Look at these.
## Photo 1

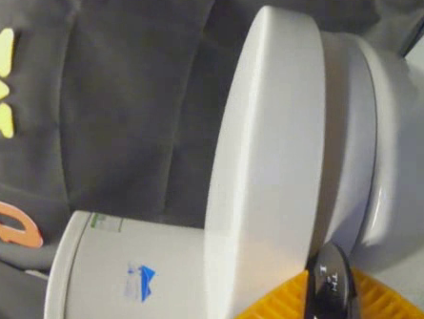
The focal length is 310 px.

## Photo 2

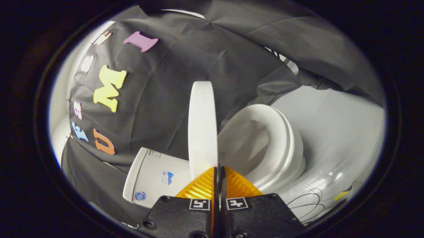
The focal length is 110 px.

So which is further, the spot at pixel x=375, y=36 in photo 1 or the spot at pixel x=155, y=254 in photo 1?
The spot at pixel x=375, y=36 in photo 1 is more distant.
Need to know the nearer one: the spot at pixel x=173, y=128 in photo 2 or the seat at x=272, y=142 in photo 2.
The seat at x=272, y=142 in photo 2, it seems.
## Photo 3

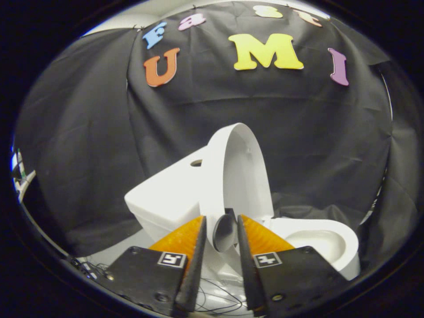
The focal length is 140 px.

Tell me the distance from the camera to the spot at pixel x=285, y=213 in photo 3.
Maybe 37.9 in.
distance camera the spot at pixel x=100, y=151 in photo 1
Approximately 41.4 in.
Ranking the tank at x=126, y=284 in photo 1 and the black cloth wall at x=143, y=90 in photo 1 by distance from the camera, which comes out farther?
The black cloth wall sits farther back.
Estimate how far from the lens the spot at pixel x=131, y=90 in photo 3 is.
I'd estimate 38.0 in.
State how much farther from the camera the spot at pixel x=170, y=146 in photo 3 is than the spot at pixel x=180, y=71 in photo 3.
By about 11.7 in.
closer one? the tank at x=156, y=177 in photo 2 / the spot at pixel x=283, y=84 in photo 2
The tank at x=156, y=177 in photo 2 is closer.
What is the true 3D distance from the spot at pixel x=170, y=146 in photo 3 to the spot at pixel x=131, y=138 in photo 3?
I'd say 16.3 in.
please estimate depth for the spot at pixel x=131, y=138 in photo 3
The spot at pixel x=131, y=138 in photo 3 sits about 44.8 in away.
